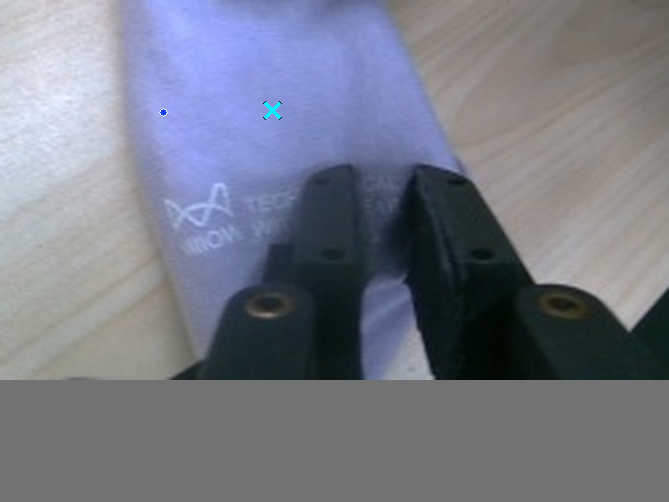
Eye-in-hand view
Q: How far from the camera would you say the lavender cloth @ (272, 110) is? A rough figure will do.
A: Approx. 9 cm.
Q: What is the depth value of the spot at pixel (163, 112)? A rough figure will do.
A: Approx. 8 cm.
